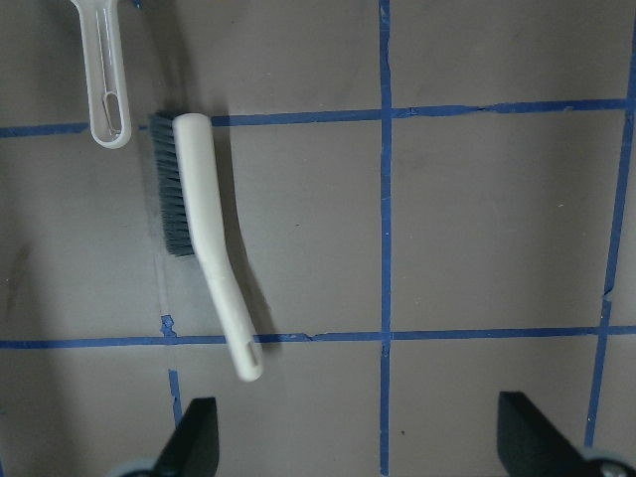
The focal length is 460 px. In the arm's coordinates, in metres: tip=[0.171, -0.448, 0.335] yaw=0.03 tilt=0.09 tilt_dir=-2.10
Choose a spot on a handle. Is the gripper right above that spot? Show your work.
Handle: at (109, 111)
Where the gripper would land: (346, 240)
Offset right in the picture ~ -0.231 m
Offset up in the picture ~ 0.134 m
Picture right, in the arm's axes = (cos(yaw), sin(yaw)) = (cos(0.03), sin(0.03)) = (1.000, 0.030)
Picture up, in the arm's axes = (-sin(yaw), cos(yaw)) = (-0.030, 1.000)
Move = offset right * picture right + offset up * picture up = -0.231 * (1.000, 0.030) + 0.134 * (-0.030, 1.000) = (-0.235, 0.127) m
Goal = tip + move = (0.171, -0.448) + (-0.235, 0.127) = (-0.064, -0.321) m
Distance to move = sqrt((-0.235)**2 + 0.127**2) = 0.267 m
Lined up (within 0.02 m)? 0.267 >= 0.02, so no
